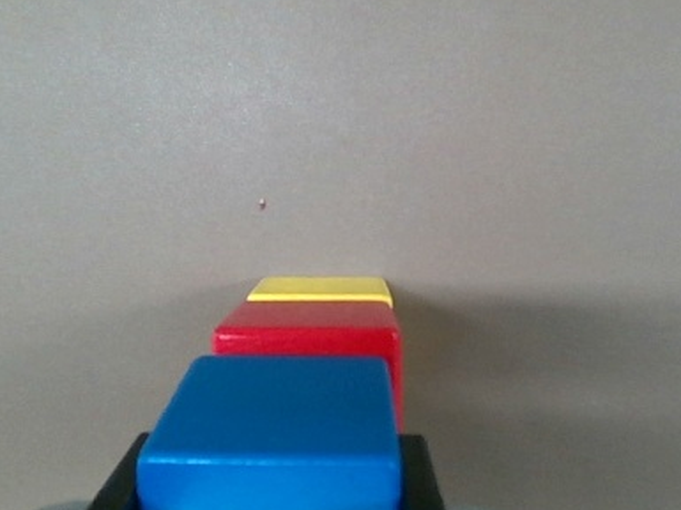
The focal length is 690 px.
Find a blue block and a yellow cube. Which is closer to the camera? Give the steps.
Blue block: pixel (267, 464), depth ≈ 12.2 cm
Yellow cube: pixel (273, 287), depth ≈ 25.3 cm
Compare the depths: 12.2 < 25.3
Answer: blue block
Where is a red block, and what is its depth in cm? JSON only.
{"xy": [319, 328], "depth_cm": 18.1}
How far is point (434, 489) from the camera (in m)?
0.131
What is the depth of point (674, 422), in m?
0.272
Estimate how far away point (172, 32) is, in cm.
27.3
